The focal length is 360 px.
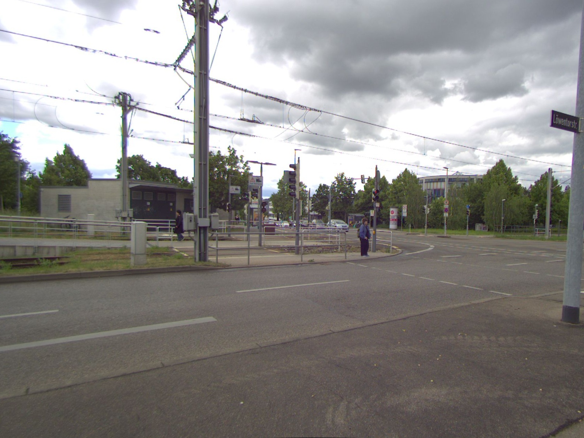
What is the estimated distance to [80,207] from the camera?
28964mm

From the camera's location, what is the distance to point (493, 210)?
52750mm

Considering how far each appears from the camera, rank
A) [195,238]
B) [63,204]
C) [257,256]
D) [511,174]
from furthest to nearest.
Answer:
1. [511,174]
2. [63,204]
3. [257,256]
4. [195,238]

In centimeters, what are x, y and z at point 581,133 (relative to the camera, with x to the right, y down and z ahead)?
(391, -111, 461)

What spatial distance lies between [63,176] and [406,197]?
4929cm

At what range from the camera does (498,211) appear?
52.5 meters

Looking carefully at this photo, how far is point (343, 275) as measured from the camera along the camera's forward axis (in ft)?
30.3

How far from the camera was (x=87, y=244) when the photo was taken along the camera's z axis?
1489 cm

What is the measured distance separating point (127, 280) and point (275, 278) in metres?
3.32

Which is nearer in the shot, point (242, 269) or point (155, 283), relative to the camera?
point (155, 283)

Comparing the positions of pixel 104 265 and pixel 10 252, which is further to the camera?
pixel 10 252

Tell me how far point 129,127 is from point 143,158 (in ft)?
113

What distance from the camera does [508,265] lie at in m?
11.7

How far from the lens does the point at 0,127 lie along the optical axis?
26.8 m

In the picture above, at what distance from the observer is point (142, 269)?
9603 millimetres

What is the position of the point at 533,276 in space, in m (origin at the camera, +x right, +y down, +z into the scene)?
(6.61, 1.51, 9.39)

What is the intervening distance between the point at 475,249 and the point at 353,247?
21.4 ft

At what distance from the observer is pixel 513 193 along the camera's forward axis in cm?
5646

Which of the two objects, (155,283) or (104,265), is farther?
(104,265)

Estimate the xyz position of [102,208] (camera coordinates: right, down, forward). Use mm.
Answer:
(-14308, -760, 28248)

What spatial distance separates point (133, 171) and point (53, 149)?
31.5ft

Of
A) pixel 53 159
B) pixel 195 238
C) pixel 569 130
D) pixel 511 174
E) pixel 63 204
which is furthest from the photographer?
pixel 511 174

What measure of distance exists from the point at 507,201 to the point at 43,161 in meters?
61.1
